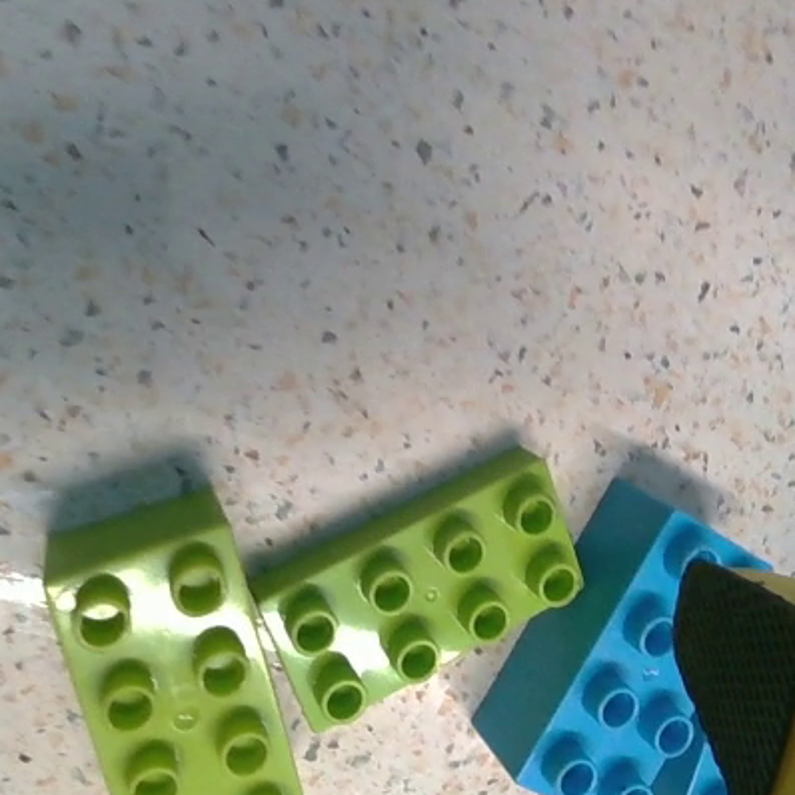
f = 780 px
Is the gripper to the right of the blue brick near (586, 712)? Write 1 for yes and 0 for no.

0

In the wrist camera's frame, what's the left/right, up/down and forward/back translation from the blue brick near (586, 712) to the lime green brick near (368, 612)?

left by 44 millimetres, up by 22 millimetres, back by 6 millimetres

